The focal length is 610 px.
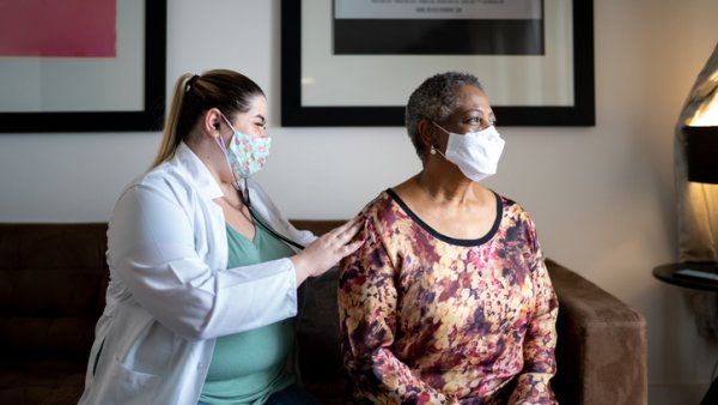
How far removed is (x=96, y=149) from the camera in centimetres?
228

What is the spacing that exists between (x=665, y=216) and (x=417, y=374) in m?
1.48

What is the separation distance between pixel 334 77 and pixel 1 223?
1.29 metres

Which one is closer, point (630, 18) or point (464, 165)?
point (464, 165)

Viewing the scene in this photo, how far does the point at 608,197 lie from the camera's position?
2348 millimetres

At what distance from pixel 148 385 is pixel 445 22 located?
5.37ft

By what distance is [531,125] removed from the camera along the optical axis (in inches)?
89.6

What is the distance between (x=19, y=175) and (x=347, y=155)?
1.23 m

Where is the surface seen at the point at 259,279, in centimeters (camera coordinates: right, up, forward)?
(-21, -16, 126)

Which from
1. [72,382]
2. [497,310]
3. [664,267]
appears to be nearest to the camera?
[497,310]

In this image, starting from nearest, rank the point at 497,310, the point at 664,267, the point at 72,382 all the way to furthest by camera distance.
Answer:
the point at 497,310
the point at 72,382
the point at 664,267

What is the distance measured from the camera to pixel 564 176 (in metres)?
2.34

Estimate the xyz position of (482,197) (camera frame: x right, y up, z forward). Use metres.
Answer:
(0.31, 0.01, 1.53)

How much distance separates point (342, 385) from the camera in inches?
72.3

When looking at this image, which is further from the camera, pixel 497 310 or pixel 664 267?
pixel 664 267

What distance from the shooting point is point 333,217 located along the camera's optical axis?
233 centimetres

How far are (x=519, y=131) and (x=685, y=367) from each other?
44.6 inches

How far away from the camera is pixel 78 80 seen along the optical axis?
7.39 feet

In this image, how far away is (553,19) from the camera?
2.29 meters

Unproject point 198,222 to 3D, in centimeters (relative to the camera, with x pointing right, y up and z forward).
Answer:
(-35, -4, 133)

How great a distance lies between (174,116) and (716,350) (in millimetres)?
2195

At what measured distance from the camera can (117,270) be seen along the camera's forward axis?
1258mm
